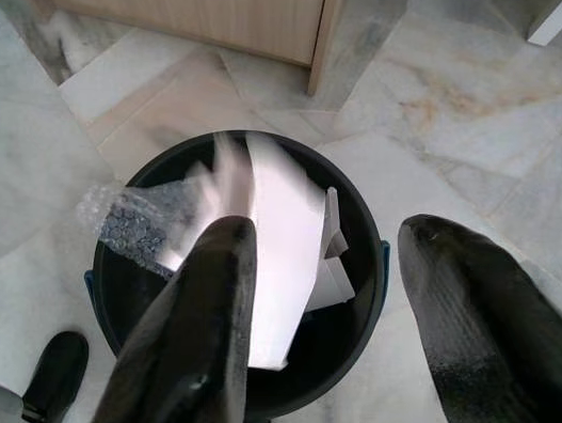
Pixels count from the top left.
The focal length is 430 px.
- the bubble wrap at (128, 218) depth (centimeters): 42.0
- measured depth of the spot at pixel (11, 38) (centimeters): 79.3
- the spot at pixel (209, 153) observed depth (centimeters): 44.9
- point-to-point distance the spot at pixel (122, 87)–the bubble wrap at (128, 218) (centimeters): 43.8
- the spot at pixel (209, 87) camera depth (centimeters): 76.7
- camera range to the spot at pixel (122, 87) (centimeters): 76.6
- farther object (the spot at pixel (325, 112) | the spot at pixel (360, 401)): spot at pixel (325, 112)
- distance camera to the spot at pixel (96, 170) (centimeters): 72.3
